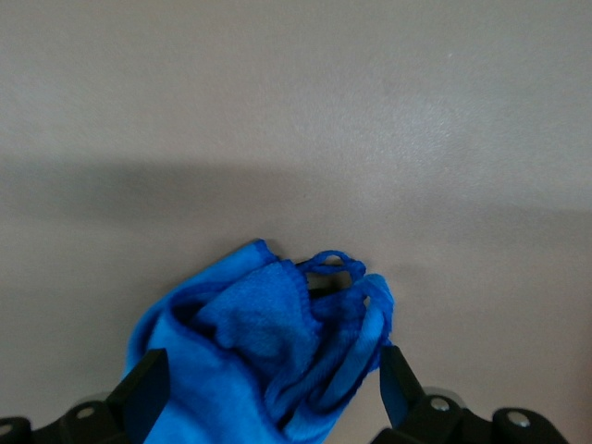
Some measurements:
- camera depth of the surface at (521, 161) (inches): 7.6
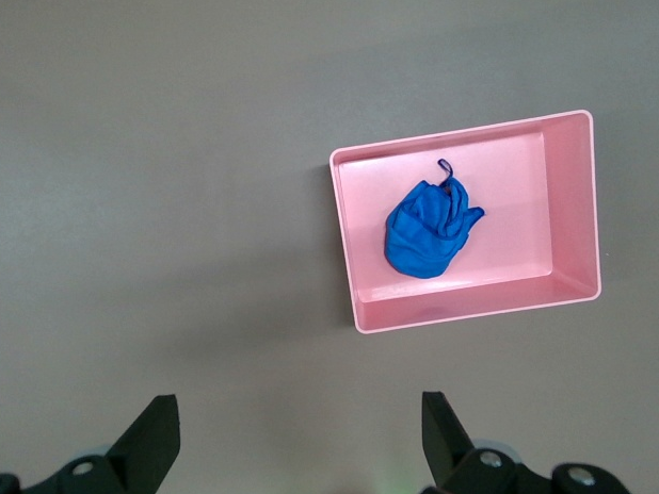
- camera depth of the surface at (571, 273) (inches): 23.0
